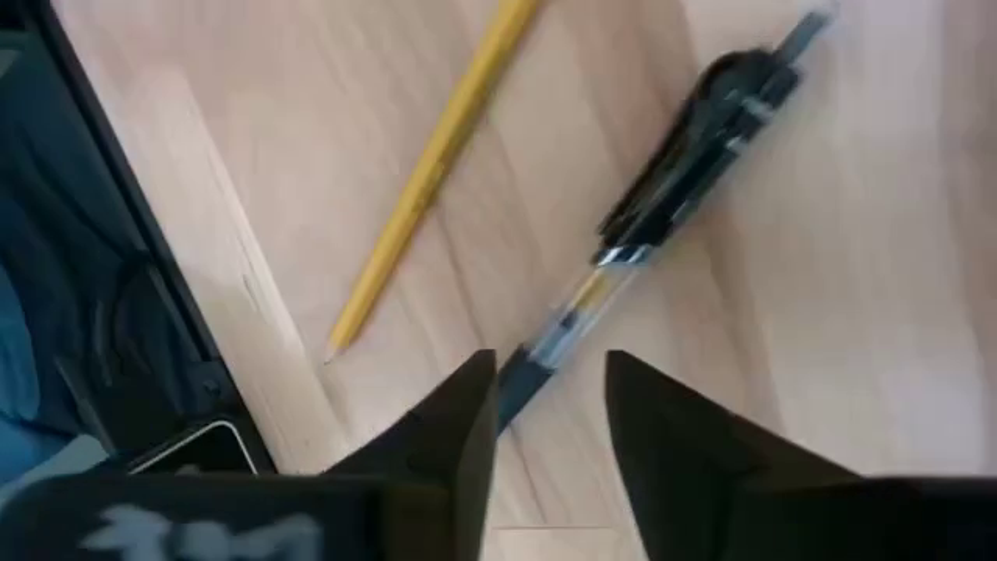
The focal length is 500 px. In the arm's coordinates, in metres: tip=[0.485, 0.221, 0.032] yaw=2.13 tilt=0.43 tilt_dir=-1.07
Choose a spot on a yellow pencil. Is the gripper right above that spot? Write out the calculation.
Yellow pencil: at (514, 30)
Spot straight below the gripper: (577, 330)
Error right in the image ~ -0.018 m
Error up in the image ~ 0.070 m
Image right, in the arm's axes = (cos(yaw), sin(yaw)) = (cos(2.13), sin(2.13)) = (-0.531, 0.848)
Image up, in the arm's axes = (-sin(yaw), cos(yaw)) = (-0.848, -0.531)
Move = error right * image right + error up * image up = -0.018 * (-0.531, 0.848) + 0.070 * (-0.848, -0.531) = (-0.050, -0.052) m
Target = tip + move = (0.485, 0.221) + (-0.050, -0.052) = (0.435, 0.169) m
Length of the move = sqrt((-0.050)**2 + (-0.052)**2) = 0.072 m
Lined up (within 0.02 m)? 0.072 >= 0.02, so no
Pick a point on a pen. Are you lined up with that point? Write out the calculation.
Pen: at (745, 86)
Spot straight below the gripper: (577, 330)
Error right in the image ~ 0.030 m
Error up in the image ~ 0.058 m
Image right, in the arm's axes = (cos(yaw), sin(yaw)) = (cos(2.13), sin(2.13)) = (-0.531, 0.848)
Image up, in the arm's axes = (-sin(yaw), cos(yaw)) = (-0.848, -0.531)
Move = error right * image right + error up * image up = 0.030 * (-0.531, 0.848) + 0.058 * (-0.848, -0.531) = (-0.065, -0.005) m
Target = tip + move = (0.485, 0.221) + (-0.065, -0.005) = (0.420, 0.216) m
Length of the move = sqrt((-0.065)**2 + (-0.005)**2) = 0.065 m
Lined up (within 0.02 m)? 0.065 >= 0.02, so no
